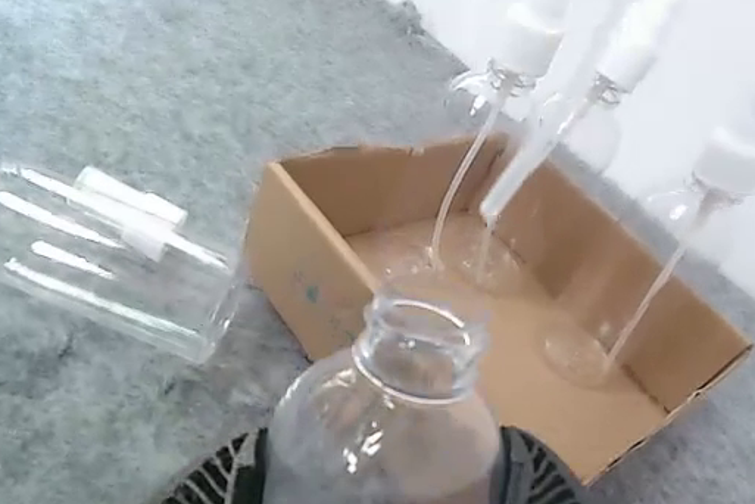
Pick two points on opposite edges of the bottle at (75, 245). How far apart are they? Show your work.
Physical size ≈ 5.5 cm
Endpoints: (52, 303), (104, 174)
Size in the image = √((104 - 52)² + (303 - 174)²) = 139 px
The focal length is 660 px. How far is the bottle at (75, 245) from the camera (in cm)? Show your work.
Distance from the camera = focal length · physical size / size in the image = 660 · 5.5 / 139 = 26.1 cm
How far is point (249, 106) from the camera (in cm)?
37.4
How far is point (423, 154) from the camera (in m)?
0.308
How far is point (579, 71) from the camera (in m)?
0.465
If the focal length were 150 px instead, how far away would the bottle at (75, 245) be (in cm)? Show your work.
Distance from the camera = focal length · physical size / size in the image = 150 · 5.5 / 139 = 5.9 cm
